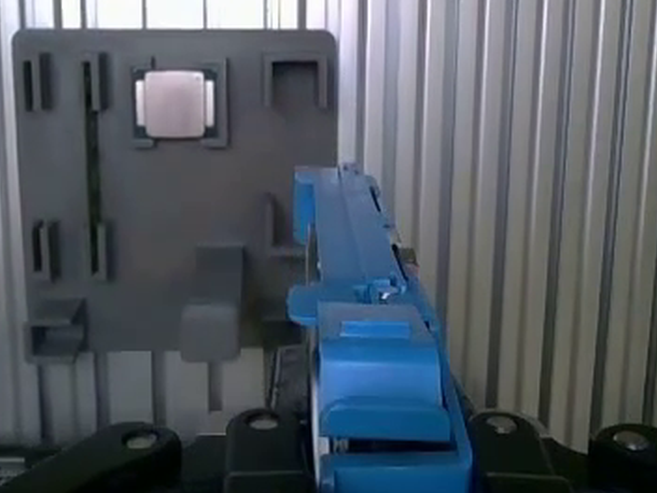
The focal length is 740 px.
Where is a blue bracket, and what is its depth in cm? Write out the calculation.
Location: (394, 441)
Opposite edges: (315, 377), (444, 356)
Apparent size = √((444 − 315)² + (377 − 356)²) = 131 px
Actual size ≈ 2.0 cm
Distance from the camera = focal length × actual size / apparent size = 740 × 2.0 / 131 = 11.3 cm
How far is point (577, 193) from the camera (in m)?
0.516
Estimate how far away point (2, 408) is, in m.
0.509
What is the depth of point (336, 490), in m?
0.106
